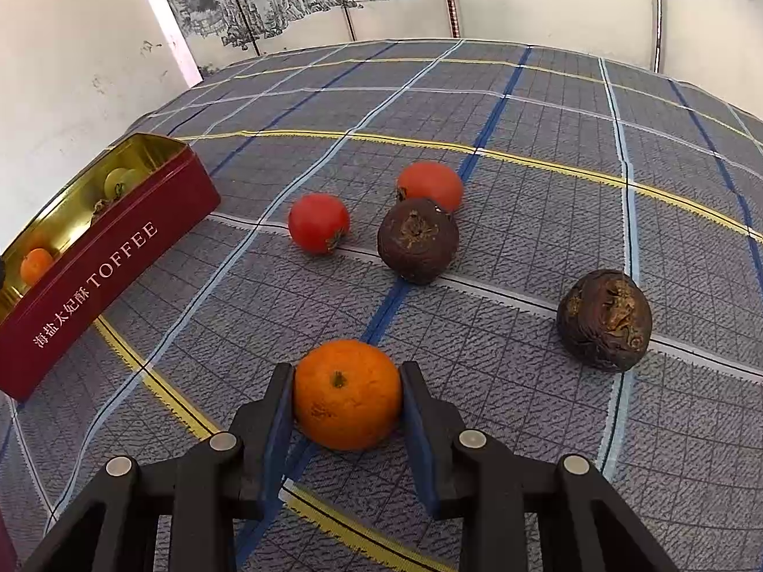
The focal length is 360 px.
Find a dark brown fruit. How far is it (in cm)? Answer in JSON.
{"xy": [417, 236], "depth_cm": 14.6}
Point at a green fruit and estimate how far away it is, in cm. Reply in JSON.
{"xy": [115, 176], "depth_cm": 28.3}
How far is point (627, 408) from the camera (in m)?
0.094
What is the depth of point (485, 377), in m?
0.120
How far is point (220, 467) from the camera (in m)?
0.068
